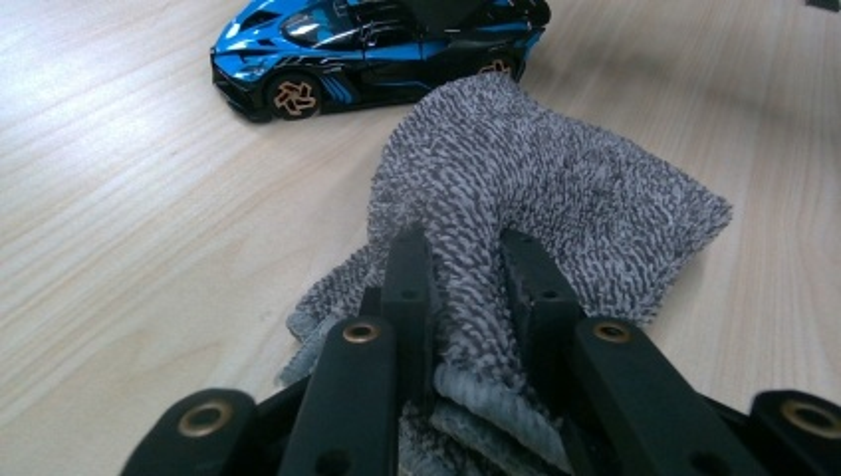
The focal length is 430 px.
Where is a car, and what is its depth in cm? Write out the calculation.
Location: (367, 46)
Opposite edges: (211, 61), (524, 61)
Size in the image = 524 - 211 = 313 px
True size ≈ 13.8 cm
Distance from the camera = focal length × true size / size in the image = 430 × 13.8 / 313 = 19.0 cm
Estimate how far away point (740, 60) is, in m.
0.252
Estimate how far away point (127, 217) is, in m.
0.151
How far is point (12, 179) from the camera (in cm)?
15.6
